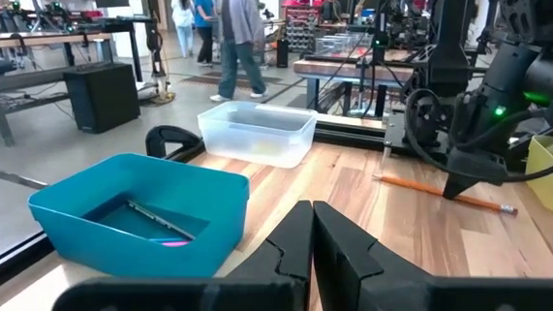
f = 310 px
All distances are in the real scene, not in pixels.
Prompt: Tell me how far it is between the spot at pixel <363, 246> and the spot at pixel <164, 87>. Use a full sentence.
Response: The distance separating the spot at pixel <363, 246> and the spot at pixel <164, 87> is roughly 443.5 centimetres.

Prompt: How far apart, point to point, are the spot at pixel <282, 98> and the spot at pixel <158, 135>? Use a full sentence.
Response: distance from the spot at pixel <282, 98> to the spot at pixel <158, 135> is roughly 335.5 centimetres

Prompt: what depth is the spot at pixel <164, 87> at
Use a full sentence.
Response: The z-distance from the camera to the spot at pixel <164, 87> is 415.2 centimetres.

